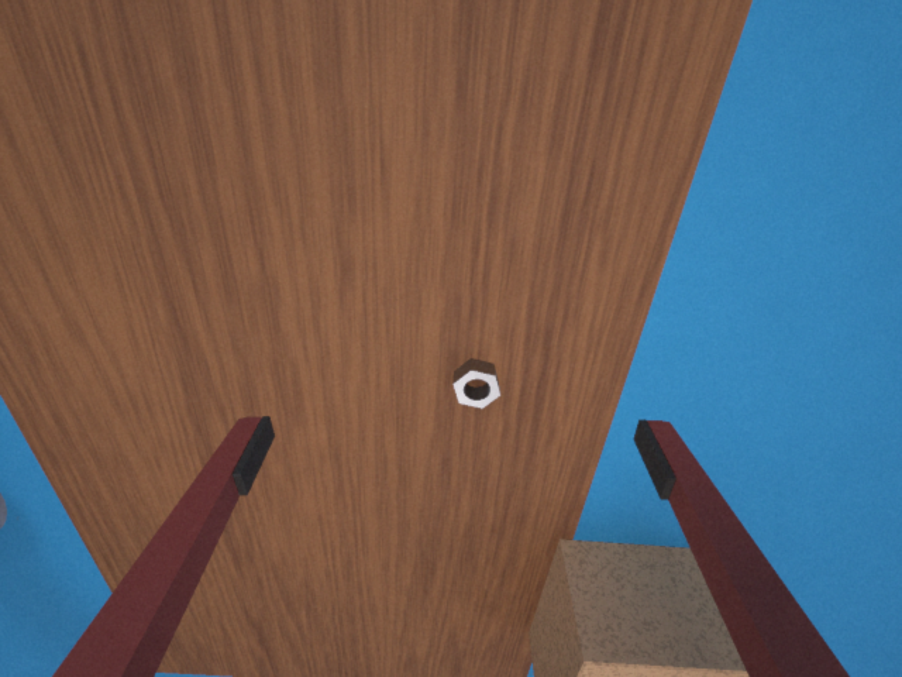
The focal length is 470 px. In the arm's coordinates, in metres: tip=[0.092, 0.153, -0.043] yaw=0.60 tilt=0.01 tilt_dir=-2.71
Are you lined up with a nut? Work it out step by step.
Nut: pixel (477, 392)
Spot straight below the gripper: (455, 336)
Gap right in the image ~ 0.008 m
Gap up in the image ~ -0.024 m
Image right, in the arm's axes = (cos(yaw), sin(yaw)) = (cos(0.60), sin(0.60)) = (0.825, 0.565)
Image up, in the arm's axes = (-sin(yaw), cos(yaw)) = (-0.565, 0.825)
Move = gap right * image right + gap up * image up = 0.008 * (0.825, 0.565) + (-0.024) * (-0.565, 0.825) = (0.020, -0.015) m
Goal = tip + move = (0.092, 0.153) + (0.020, -0.015) = (0.112, 0.138) m
Length of the move = sqrt(0.020**2 + (-0.015)**2) = 0.025 m
Lined up (within 0.02 m)? 0.025 >= 0.02, so no
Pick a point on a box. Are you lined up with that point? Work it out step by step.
Box: pixel (629, 615)
Spot straight below the gripper: (455, 336)
Gap right in the image ~ 0.077 m
Gap up in the image ~ -0.119 m
Image right, in the arm's axes = (cos(yaw), sin(yaw)) = (cos(0.60), sin(0.60)) = (0.825, 0.565)
Image up, in the arm's axes = (-sin(yaw), cos(yaw)) = (-0.565, 0.825)
Move = gap right * image right + gap up * image up = 0.077 * (0.825, 0.565) + (-0.119) * (-0.565, 0.825) = (0.131, -0.055) m
Goal = tip + move = (0.092, 0.153) + (0.131, -0.055) = (0.223, 0.098) m
Length of the move = sqrt(0.131**2 + (-0.055)**2) = 0.142 m
Lined up (within 0.02 m)? 0.142 >= 0.02, so no
